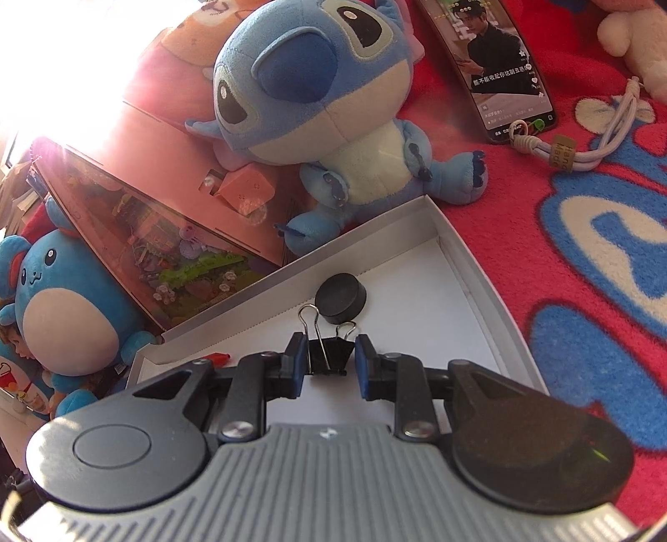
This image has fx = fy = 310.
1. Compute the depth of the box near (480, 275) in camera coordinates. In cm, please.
12.5 cm
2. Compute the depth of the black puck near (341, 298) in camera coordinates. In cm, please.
19.1 cm
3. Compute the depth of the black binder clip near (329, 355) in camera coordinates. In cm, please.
15.3 cm
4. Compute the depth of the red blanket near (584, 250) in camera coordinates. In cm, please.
12.5 cm
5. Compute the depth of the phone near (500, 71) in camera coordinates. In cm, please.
19.8 cm
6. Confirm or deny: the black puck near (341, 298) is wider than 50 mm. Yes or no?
No
